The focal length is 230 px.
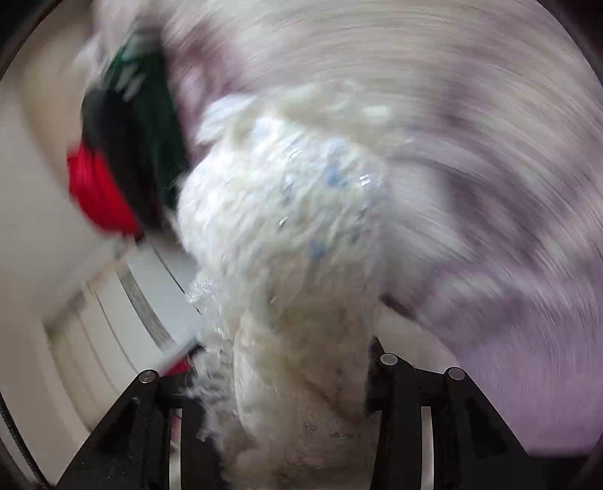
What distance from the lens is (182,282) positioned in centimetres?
155.1

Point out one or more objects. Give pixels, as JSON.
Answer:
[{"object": "white fluffy garment", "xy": [286, 196]}, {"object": "jacket", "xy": [143, 124]}]

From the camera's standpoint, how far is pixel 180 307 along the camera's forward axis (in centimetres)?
151.6
